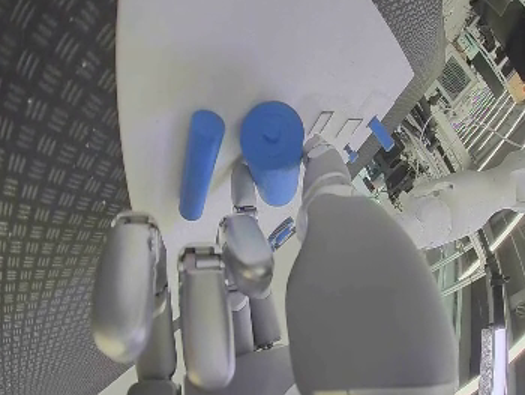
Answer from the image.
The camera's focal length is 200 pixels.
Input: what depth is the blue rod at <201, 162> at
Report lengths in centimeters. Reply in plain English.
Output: The depth of the blue rod at <201, 162> is 8.5 centimeters.
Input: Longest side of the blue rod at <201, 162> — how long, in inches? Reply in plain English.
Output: The physical length of the blue rod at <201, 162> comes to roughly 2.1 inches.
